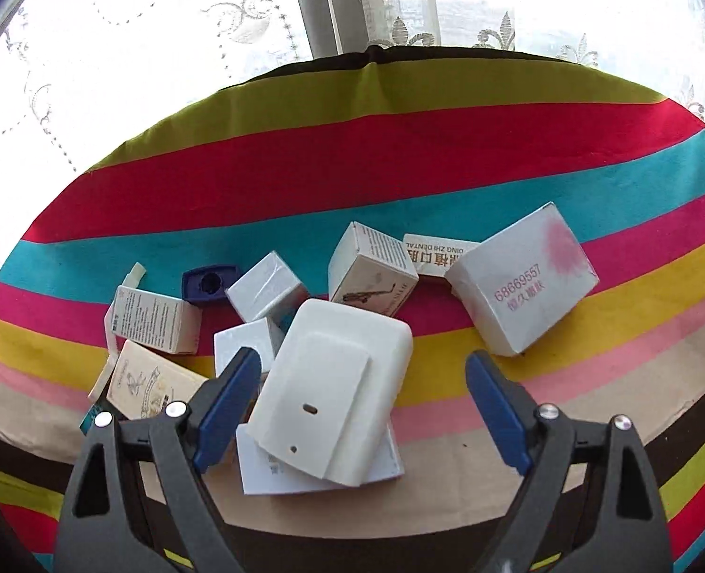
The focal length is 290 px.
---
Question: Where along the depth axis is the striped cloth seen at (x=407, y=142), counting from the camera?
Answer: 19 cm

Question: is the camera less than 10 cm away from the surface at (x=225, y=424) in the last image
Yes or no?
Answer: yes

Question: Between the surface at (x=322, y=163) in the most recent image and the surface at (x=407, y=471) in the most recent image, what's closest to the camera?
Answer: the surface at (x=407, y=471) in the most recent image

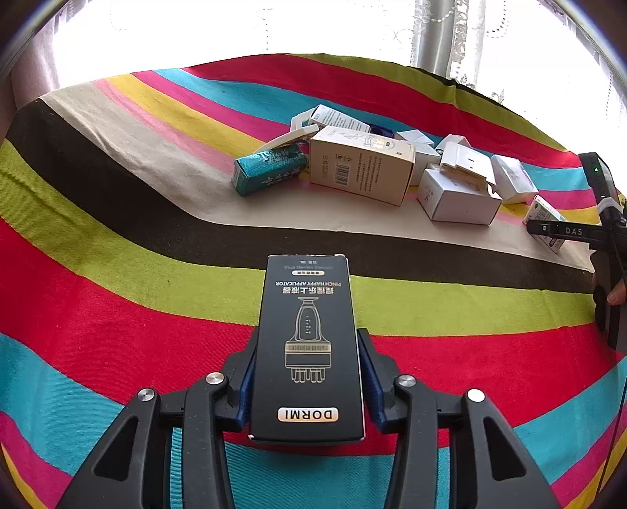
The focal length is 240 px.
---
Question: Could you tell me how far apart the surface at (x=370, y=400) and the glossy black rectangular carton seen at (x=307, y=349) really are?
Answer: 3 cm

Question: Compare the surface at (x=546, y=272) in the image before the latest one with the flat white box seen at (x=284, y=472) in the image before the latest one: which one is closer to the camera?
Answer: the flat white box seen at (x=284, y=472) in the image before the latest one

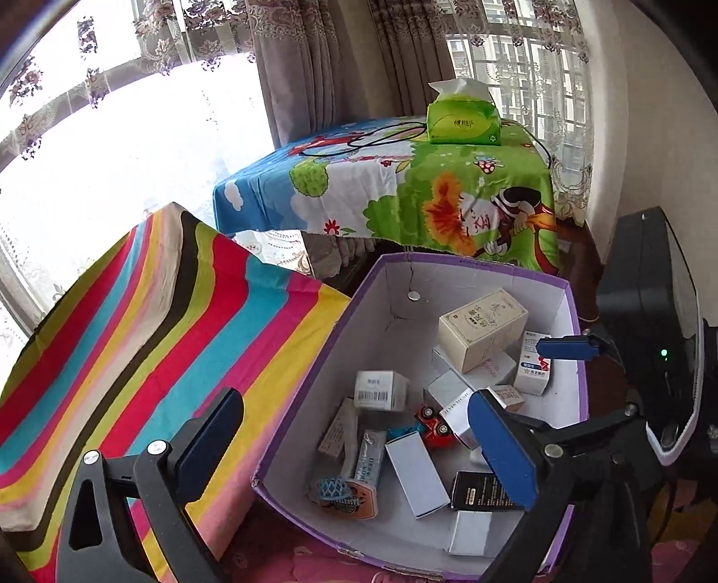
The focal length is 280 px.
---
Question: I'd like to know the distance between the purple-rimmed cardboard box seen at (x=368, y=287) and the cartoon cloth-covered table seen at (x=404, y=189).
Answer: 16 cm

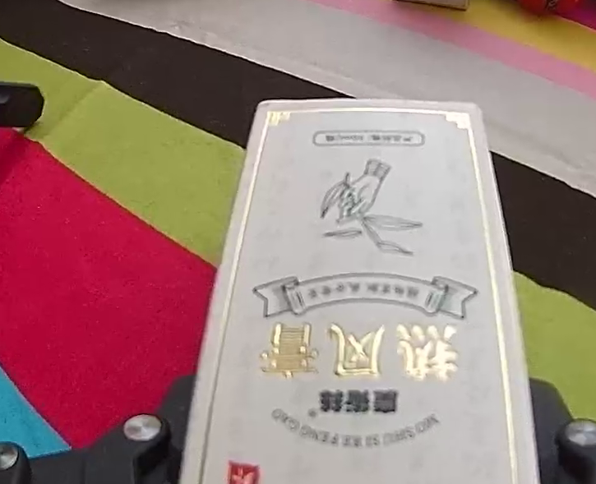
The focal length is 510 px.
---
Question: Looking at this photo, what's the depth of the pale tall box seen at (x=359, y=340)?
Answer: 7 cm

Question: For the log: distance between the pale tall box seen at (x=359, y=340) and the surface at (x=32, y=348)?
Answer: 11 cm

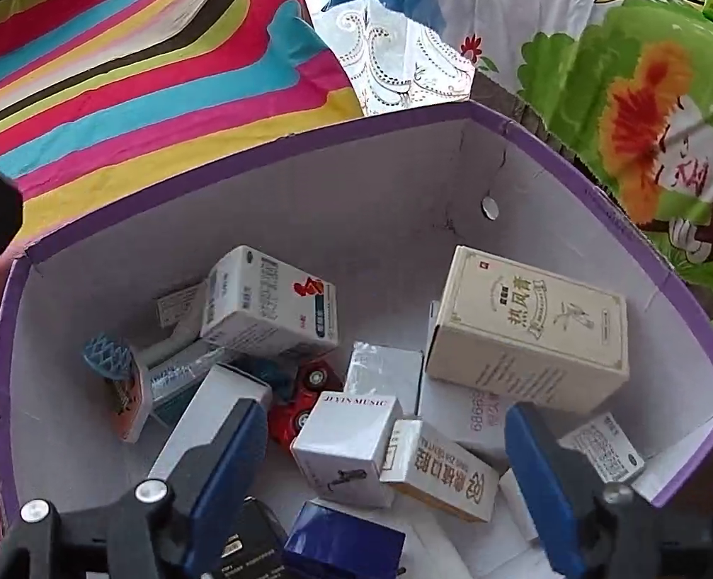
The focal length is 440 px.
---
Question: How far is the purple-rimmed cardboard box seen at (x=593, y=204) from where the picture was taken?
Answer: 20 cm

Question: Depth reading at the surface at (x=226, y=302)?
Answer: 21 cm

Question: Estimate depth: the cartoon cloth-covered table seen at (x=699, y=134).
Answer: 19 cm

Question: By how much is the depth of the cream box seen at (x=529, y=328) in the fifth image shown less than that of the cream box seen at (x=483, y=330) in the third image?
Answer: 8 cm

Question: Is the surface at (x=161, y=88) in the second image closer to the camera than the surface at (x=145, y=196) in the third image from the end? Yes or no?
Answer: yes

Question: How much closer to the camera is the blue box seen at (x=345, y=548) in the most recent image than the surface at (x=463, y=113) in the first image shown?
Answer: 2 cm

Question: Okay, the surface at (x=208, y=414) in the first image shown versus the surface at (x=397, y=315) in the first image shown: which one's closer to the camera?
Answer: the surface at (x=208, y=414) in the first image shown

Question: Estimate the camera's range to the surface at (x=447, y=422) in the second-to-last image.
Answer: 7 cm

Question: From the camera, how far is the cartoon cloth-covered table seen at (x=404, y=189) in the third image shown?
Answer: 36 cm

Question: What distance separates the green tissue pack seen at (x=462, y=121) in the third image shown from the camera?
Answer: 35 cm

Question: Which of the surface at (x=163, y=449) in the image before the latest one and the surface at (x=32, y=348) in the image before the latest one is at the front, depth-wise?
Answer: the surface at (x=163, y=449) in the image before the latest one

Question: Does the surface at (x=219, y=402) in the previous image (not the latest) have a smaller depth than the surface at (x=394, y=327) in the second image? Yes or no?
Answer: yes

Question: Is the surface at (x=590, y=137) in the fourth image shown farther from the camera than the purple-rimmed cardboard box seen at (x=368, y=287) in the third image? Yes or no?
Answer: no

